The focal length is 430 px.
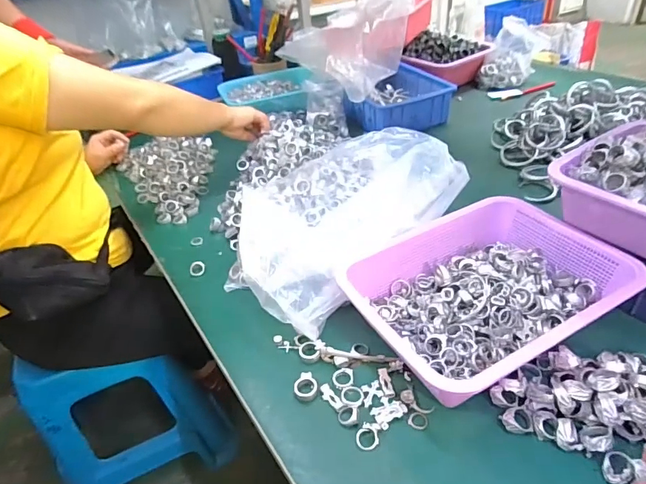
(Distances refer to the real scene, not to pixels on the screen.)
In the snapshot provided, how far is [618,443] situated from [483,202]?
1.062 feet

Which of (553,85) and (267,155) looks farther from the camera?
(553,85)

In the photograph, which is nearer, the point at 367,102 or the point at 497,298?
the point at 497,298

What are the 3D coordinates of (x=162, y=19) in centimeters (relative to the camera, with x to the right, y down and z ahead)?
(-86.2, -119.3, 235.4)

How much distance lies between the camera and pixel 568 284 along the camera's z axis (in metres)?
0.54

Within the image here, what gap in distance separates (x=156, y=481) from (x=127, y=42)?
220.0 centimetres

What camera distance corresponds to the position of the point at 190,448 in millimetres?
1063

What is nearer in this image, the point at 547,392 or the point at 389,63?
the point at 547,392

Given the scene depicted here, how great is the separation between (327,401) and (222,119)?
23.25 inches

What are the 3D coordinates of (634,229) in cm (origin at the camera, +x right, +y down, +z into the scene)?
(34.1, -1.3, 47.1)

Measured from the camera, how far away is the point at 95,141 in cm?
95.4

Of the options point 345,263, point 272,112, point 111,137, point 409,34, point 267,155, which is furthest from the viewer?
point 409,34

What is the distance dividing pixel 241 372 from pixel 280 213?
0.740 ft

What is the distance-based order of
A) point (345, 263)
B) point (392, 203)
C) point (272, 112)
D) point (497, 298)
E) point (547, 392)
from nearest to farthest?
1. point (547, 392)
2. point (497, 298)
3. point (345, 263)
4. point (392, 203)
5. point (272, 112)

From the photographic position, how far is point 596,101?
2.848 ft

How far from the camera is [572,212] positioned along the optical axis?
1.760 ft

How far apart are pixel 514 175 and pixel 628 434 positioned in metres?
0.52

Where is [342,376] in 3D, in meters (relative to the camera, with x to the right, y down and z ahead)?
(0.022, 0.153, 0.484)

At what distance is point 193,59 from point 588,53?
1506 mm

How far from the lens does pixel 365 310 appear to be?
0.46 meters

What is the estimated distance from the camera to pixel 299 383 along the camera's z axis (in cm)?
48.0

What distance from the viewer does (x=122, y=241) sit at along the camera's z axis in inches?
35.21

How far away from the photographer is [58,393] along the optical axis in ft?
2.86
